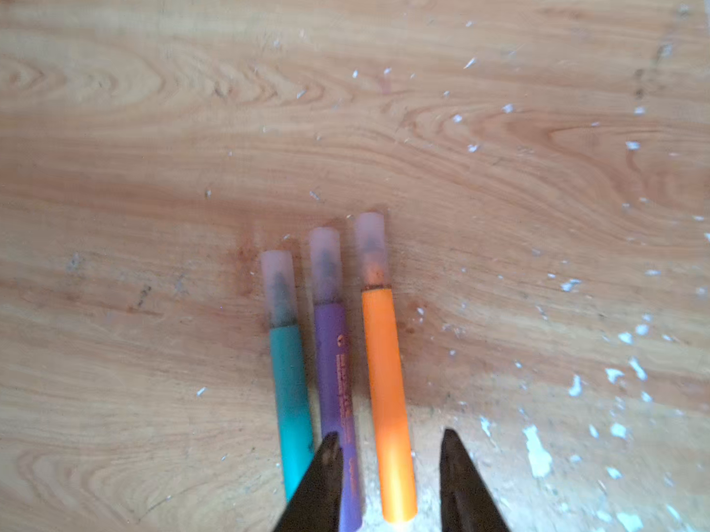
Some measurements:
1. Is the capped orange pen at pixel (384, 376) aligned with the gripper to within 1 centimetre, going by the line the gripper points along?
Options: Yes | No
No
2. Which lateral direction should the end effector move to get clear of the capped purple pen at pixel (333, 367)?
Options: left | right
right
